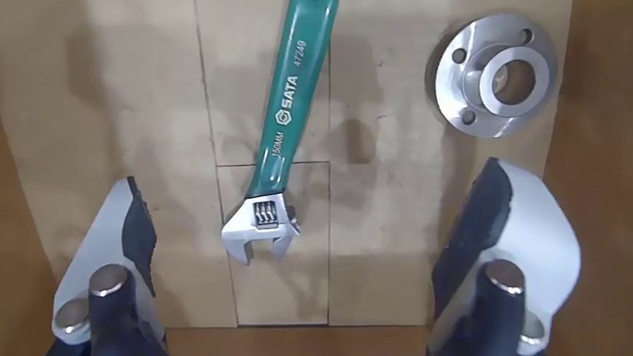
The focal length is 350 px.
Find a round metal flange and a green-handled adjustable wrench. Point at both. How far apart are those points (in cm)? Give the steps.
Round metal flange: at (484, 98), depth ≈ 14.3 cm
Green-handled adjustable wrench: at (264, 215), depth ≈ 18.7 cm
Difference across the image ≈ 11.2 cm
Depth difference = 18.7 - 14.3 = 4.4 cm
Total distance = √(difference across the image² + depth difference²) = √(11.2² + 4.4²) = 12.0 cm
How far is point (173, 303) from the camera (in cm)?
21.8
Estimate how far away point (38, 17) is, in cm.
16.3
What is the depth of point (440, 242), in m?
0.20
